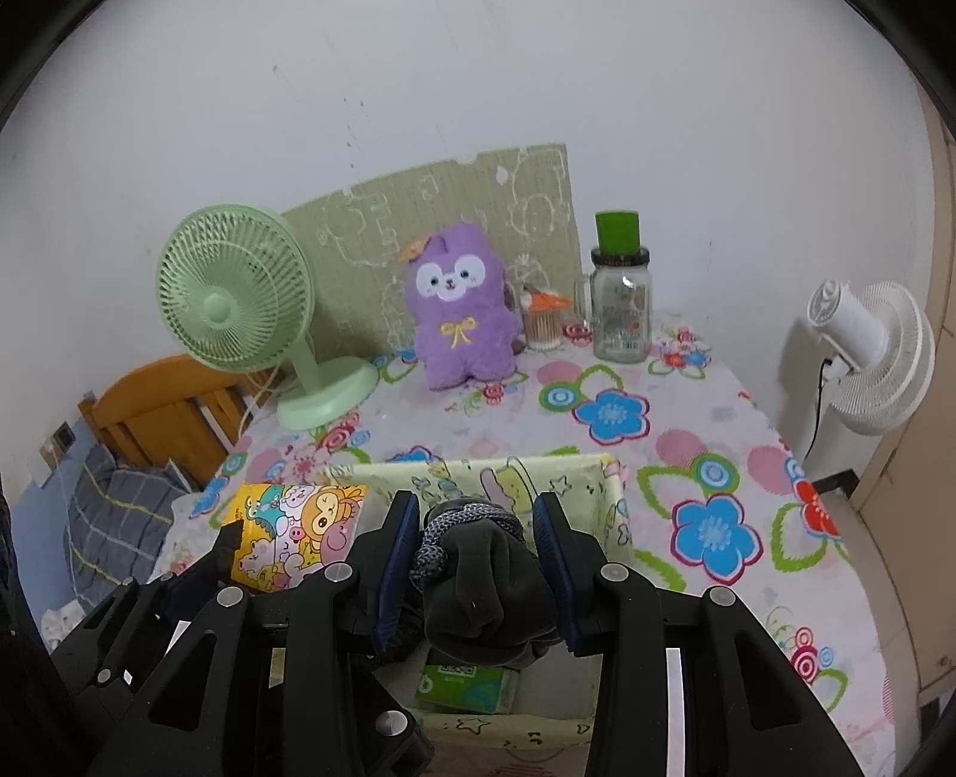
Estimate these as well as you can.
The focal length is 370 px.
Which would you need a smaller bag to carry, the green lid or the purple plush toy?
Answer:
The green lid.
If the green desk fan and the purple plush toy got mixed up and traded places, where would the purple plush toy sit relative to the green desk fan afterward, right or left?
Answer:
Left.
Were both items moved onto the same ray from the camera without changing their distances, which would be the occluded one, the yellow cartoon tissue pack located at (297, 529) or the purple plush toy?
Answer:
The purple plush toy.
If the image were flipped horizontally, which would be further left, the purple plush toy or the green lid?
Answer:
The green lid.
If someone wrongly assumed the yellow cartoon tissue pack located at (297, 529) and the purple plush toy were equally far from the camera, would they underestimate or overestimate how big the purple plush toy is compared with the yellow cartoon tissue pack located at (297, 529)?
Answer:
Underestimate.
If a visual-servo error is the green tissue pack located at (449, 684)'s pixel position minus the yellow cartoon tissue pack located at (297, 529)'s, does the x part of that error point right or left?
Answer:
Right.
